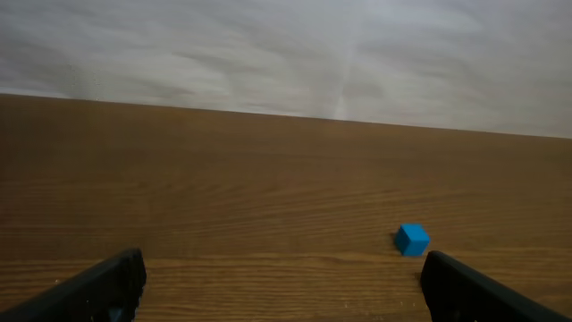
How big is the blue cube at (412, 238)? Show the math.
Actual size ≈ 3.7 cm
Endpoints: (412, 224), (412, 255)
Apparent size = 255 − 224 = 31 px
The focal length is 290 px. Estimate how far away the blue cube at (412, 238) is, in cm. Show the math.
Depth = focal length × actual size / apparent size = 290 × 3.7 / 31 = 34.6 cm
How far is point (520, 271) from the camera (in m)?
0.352
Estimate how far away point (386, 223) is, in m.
0.394
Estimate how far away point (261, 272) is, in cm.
29.9
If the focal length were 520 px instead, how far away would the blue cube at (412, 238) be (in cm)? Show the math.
Depth = focal length × actual size / apparent size = 520 × 3.7 / 31 = 62.1 cm
